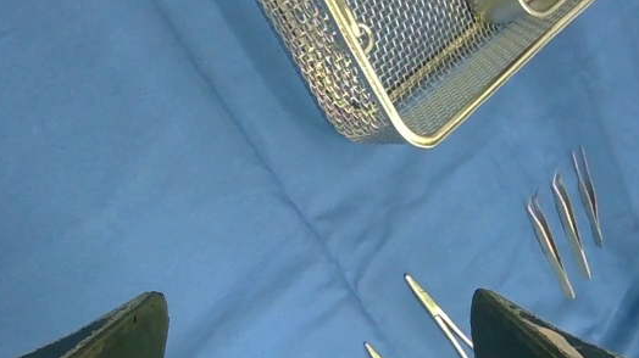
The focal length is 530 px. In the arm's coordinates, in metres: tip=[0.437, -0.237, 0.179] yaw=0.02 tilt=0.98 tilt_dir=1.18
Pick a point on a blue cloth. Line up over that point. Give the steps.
Blue cloth: at (72, 152)
Spot straight below the gripper: (167, 265)
Offset right in the image ≈ -0.047 m
Offset up in the image ≈ 0.058 m
Image right, in the arm's axes = (cos(yaw), sin(yaw)) = (cos(0.02), sin(0.02)) = (1.000, 0.020)
Image up, in the arm's axes = (-sin(yaw), cos(yaw)) = (-0.020, 1.000)
Move = offset right · image right + offset up · image up = -0.047 · (1.000, 0.020) + 0.058 · (-0.020, 1.000) = (-0.048, 0.057) m
Target = tip + move = (0.437, -0.237) + (-0.048, 0.057) = (0.389, -0.180) m
Length of the move = √((-0.048)² + 0.057²) = 0.075 m
Lined up before the move (within 0.02 m)? 0.075 ≥ 0.02, so no
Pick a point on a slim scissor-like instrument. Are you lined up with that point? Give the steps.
Slim scissor-like instrument: at (442, 318)
Spot straight below the gripper: (167, 265)
Offset right in the image ≈ 0.207 m
Offset up in the image ≈ -0.049 m
Image right, in the arm's axes = (cos(yaw), sin(yaw)) = (cos(0.02), sin(0.02)) = (1.000, 0.020)
Image up, in the arm's axes = (-sin(yaw), cos(yaw)) = (-0.020, 1.000)
Move = offset right · image right + offset up · image up = 0.207 · (1.000, 0.020) + (-0.049) · (-0.020, 1.000) = (0.208, -0.045) m
Target = tip + move = (0.437, -0.237) + (0.208, -0.045) = (0.645, -0.282) m
Length of the move = √(0.208² + (-0.045)²) = 0.213 m
Lined up (within 0.02 m)? 0.213 ≥ 0.02, so no
